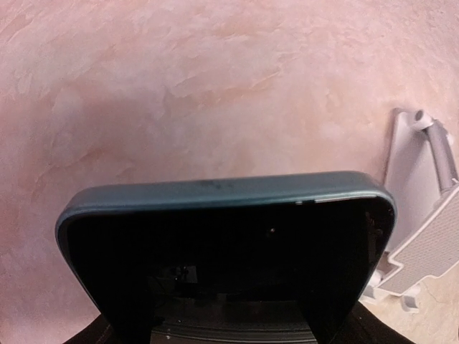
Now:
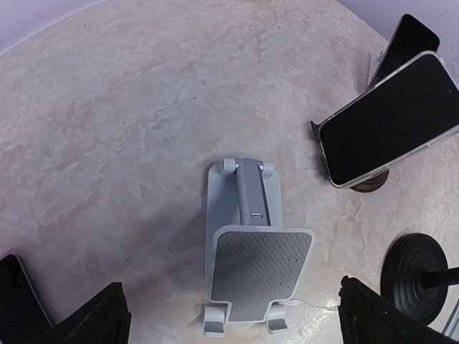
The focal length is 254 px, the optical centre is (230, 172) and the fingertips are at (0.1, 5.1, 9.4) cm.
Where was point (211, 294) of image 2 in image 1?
[400, 251]
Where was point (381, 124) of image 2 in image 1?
out of view
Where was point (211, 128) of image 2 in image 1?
[396, 73]
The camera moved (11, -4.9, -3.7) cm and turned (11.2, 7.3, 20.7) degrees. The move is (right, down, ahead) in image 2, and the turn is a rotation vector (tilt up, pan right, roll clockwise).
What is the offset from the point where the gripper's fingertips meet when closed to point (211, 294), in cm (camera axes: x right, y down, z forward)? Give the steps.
Same point in image 1: (400, 251)
Lens distortion: too large to triangulate
Estimated depth ≈ 16.0 cm
Right of the camera ≈ -1.3 cm
Down from the camera ≈ 8.3 cm
From the fingertips = (right, down, depth) − fingertips = (-1.3, 8.3, 16.0) − (0.1, 5.1, 9.4) = (-1.4, 3.2, 6.6) cm
Between the fingers? no
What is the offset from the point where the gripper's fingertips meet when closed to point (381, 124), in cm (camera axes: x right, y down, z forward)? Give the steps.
Same point in image 1: out of view, so can't triangulate
Estimated depth ≈ 19.1 cm
Right of the camera ≈ 13.2 cm
Down from the camera ≈ -4.2 cm
From the fingertips = (right, down, depth) − fingertips = (13.2, -4.2, 19.1) − (0.1, 5.1, 9.4) = (13.1, -9.3, 9.7) cm
Between the fingers? no
